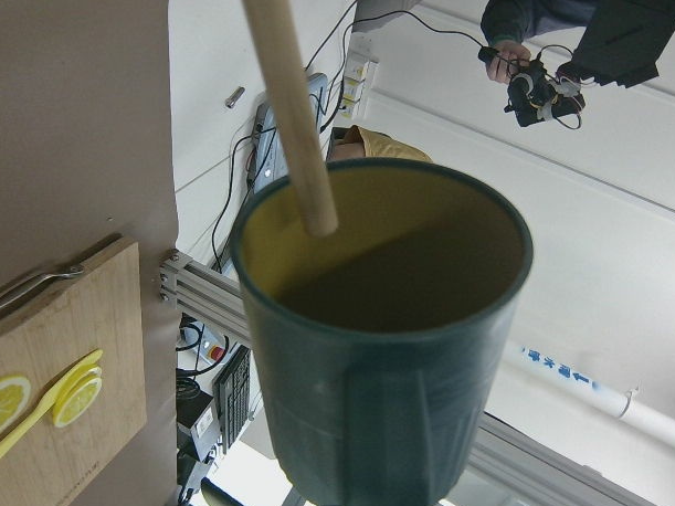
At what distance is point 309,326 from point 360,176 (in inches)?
2.89

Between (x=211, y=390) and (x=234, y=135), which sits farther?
(x=211, y=390)

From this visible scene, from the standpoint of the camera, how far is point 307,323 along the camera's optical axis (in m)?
0.106

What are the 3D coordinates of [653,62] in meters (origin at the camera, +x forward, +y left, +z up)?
(0.801, -0.492, 0.297)

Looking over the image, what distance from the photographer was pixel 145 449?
2.552 ft

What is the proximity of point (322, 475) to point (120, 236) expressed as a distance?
422 millimetres

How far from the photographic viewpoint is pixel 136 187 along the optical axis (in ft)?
1.601

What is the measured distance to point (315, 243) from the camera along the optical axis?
0.174 m

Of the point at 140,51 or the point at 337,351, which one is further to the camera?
the point at 140,51

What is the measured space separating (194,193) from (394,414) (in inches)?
29.03

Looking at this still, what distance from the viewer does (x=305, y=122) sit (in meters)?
0.126

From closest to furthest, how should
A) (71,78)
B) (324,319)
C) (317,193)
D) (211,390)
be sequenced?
(317,193) < (324,319) < (71,78) < (211,390)

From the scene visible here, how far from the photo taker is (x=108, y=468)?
2.279 feet

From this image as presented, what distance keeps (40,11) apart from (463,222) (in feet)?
1.034

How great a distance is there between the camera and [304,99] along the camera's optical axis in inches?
4.88

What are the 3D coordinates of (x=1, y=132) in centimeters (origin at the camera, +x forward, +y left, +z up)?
(33.5, 22.0, 7.9)

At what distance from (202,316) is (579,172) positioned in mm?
2115

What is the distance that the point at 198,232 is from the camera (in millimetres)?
855

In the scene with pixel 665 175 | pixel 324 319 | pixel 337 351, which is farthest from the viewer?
pixel 665 175

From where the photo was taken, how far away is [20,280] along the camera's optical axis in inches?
15.99

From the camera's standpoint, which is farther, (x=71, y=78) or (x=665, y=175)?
(x=665, y=175)

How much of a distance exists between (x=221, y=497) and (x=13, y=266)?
814 millimetres

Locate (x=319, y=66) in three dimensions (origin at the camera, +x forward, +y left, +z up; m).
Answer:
(1.008, 0.035, 0.363)
